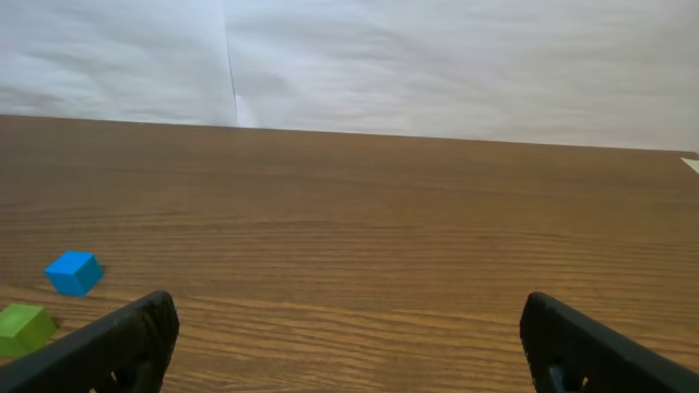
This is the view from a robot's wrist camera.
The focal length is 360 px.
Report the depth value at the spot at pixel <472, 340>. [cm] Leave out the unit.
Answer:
28.6
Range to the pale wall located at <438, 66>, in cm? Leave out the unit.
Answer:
56.7
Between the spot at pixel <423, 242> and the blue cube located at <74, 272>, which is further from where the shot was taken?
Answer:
spot at pixel <423, 242>
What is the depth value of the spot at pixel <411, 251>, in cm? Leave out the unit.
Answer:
37.7
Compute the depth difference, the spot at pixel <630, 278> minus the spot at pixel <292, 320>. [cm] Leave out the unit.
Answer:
5.2
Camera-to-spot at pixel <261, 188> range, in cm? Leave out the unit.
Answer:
47.6
